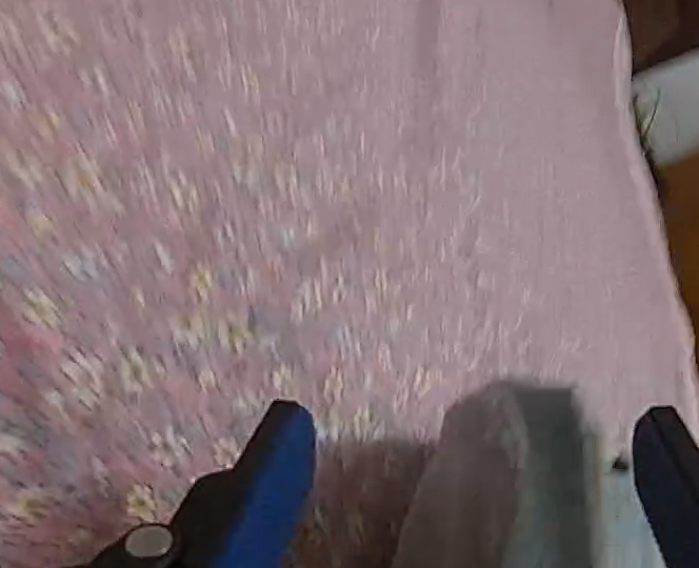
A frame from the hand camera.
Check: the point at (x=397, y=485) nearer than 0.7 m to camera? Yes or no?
yes
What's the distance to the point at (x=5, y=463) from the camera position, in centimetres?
15.4 cm
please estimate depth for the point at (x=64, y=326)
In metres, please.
0.185 m
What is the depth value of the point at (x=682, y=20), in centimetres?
187.4 cm
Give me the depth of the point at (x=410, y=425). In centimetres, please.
31.8 cm
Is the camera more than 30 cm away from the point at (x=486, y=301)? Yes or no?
yes
